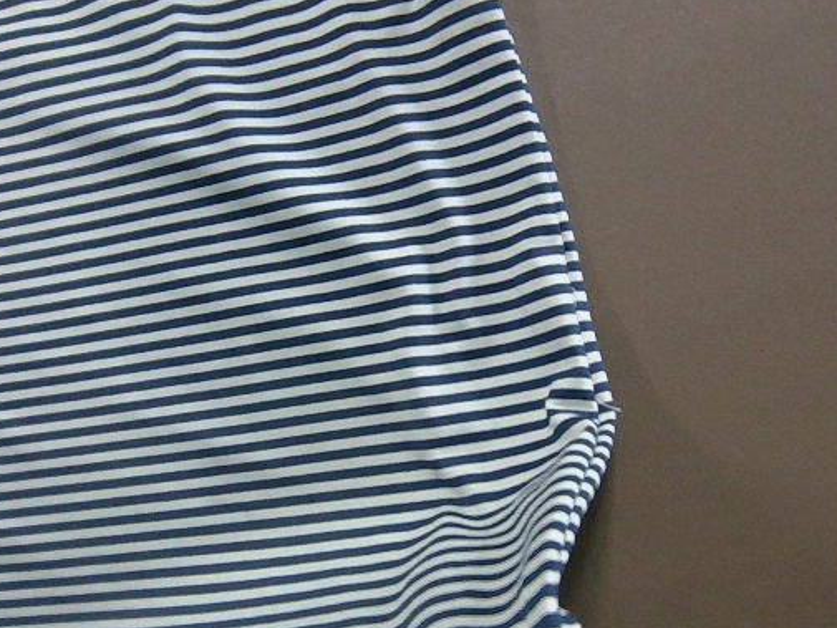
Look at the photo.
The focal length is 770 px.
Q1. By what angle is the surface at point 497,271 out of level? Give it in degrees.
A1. about 9°

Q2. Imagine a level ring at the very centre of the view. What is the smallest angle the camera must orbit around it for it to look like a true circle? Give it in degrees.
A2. about 14°

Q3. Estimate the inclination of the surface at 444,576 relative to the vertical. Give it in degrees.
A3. about 33°

